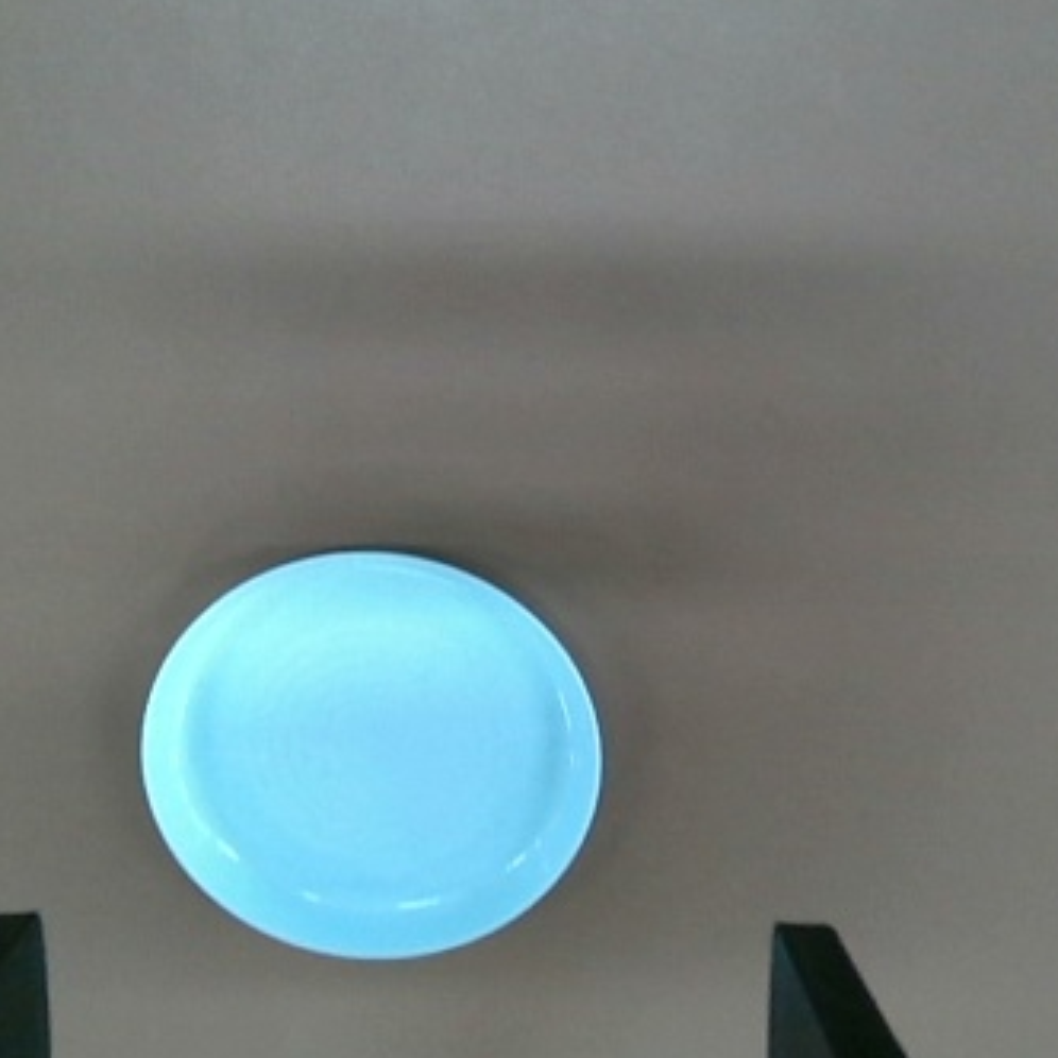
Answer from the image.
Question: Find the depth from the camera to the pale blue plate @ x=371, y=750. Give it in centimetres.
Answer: 51.7 cm.

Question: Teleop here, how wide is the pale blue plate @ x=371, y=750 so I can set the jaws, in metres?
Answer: 0.190 m.

